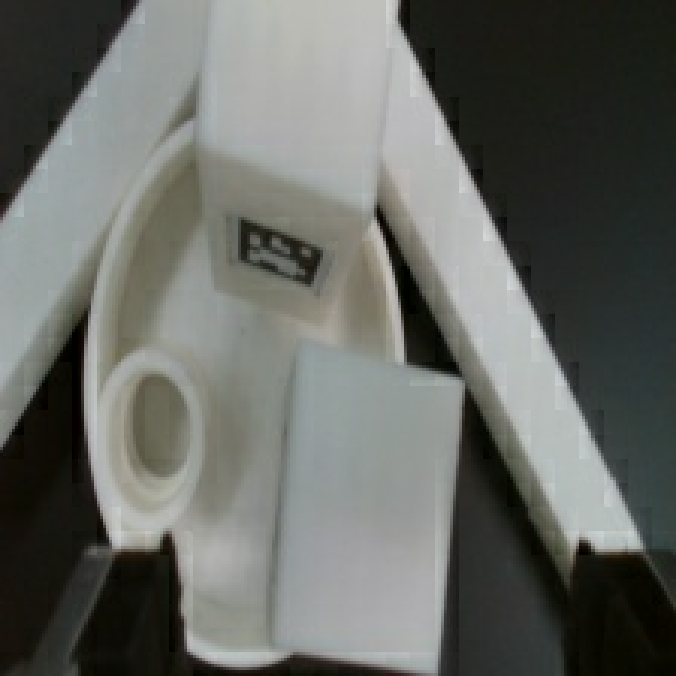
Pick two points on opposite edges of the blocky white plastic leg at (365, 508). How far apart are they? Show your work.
True span: about 3.4 cm
Endpoints: (283, 500), (448, 516)
Apparent span = sqrt((448 - 283)^2 + (516 - 500)^2) = 166 px
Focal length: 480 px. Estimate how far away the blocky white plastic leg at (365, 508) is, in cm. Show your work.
Distance = focal length * true span / apparent span = 480 * 3.4 / 166 = 9.8 cm
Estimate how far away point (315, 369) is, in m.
0.09
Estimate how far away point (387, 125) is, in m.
0.15
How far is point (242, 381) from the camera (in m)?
0.17
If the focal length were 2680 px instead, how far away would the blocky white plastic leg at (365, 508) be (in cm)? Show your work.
Distance = focal length * true span / apparent span = 2680 * 3.4 / 166 = 54.9 cm
